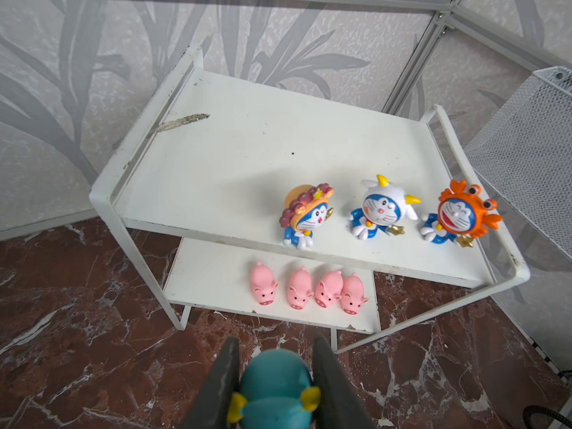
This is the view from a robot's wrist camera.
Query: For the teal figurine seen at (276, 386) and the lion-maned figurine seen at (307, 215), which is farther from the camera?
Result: The lion-maned figurine
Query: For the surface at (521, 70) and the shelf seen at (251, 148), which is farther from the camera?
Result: The surface at (521, 70)
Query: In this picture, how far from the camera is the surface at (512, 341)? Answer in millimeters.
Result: 548 mm
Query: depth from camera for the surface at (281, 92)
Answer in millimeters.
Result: 283 mm
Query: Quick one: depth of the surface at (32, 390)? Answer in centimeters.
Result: 34.3 cm
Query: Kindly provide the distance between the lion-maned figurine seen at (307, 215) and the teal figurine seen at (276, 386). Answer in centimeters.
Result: 8.6 cm
